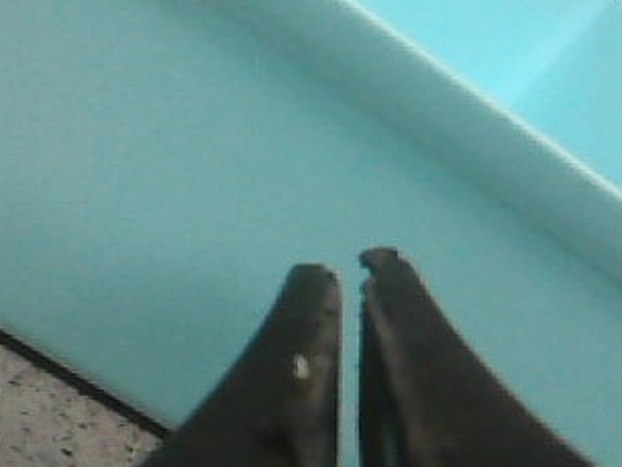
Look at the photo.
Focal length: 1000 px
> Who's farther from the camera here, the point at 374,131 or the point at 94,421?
the point at 94,421
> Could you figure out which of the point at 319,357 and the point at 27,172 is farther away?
the point at 27,172
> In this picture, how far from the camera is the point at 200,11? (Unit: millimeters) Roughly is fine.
~167 millimeters
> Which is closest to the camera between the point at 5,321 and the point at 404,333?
the point at 404,333
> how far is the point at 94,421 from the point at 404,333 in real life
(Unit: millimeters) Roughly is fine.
~132 millimeters
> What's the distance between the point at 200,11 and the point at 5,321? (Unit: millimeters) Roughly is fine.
~79 millimeters
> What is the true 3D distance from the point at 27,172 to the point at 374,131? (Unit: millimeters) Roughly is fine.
~64 millimeters
